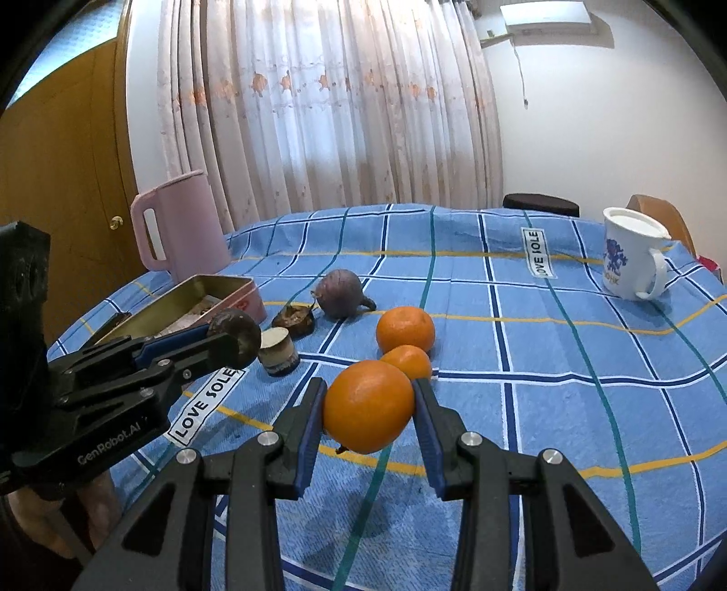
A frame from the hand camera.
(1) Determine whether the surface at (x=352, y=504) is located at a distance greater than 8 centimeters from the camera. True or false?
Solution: true
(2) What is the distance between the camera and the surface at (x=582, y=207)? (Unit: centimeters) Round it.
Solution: 169 centimeters
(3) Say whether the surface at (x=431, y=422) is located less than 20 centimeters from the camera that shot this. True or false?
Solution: true
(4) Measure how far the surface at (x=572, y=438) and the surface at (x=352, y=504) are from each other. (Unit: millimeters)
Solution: 135 millimeters
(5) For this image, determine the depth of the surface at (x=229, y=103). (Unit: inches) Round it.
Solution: 31 inches
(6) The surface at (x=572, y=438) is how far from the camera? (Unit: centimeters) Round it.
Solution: 12 centimeters
